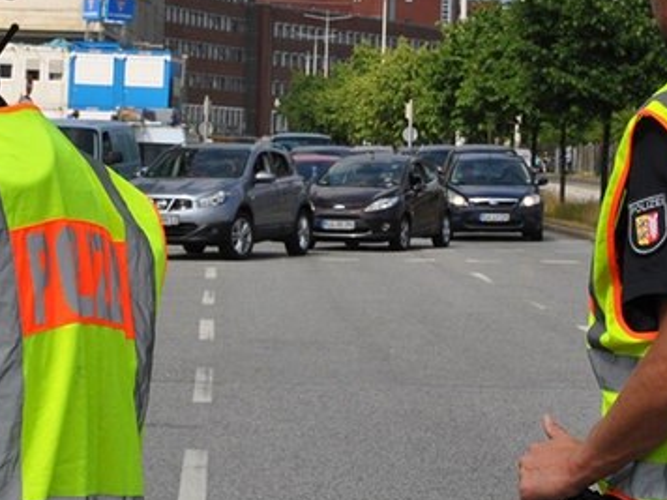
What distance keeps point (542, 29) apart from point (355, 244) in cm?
1697

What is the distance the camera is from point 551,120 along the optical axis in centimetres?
5647

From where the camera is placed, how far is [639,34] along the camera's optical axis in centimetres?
5578

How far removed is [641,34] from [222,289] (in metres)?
31.1

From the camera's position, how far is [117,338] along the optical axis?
9.80 ft

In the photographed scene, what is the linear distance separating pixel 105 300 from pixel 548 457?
1.01 metres

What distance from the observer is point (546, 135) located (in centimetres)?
6442

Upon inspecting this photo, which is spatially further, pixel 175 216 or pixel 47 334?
pixel 175 216

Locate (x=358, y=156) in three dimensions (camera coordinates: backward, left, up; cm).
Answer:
(-4138, -43, 158)

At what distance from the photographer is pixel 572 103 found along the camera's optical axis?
184 ft

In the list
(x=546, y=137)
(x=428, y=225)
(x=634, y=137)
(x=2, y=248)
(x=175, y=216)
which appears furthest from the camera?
(x=546, y=137)

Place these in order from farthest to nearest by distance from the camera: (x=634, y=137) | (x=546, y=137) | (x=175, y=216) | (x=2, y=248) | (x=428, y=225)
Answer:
(x=546, y=137) → (x=428, y=225) → (x=175, y=216) → (x=634, y=137) → (x=2, y=248)

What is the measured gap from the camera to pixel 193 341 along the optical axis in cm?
1917

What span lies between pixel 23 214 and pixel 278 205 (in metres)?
31.8

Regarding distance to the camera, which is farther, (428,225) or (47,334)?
(428,225)

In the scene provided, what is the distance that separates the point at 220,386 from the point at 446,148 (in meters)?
35.1

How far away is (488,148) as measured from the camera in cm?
4574

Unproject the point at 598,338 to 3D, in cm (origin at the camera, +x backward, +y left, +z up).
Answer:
(-374, -40, -13)

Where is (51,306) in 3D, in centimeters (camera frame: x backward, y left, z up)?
(-286, 33, -6)

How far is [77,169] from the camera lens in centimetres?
303

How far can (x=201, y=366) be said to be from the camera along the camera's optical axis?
56.1 feet

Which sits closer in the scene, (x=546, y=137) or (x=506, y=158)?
(x=506, y=158)

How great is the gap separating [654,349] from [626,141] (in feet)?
1.16
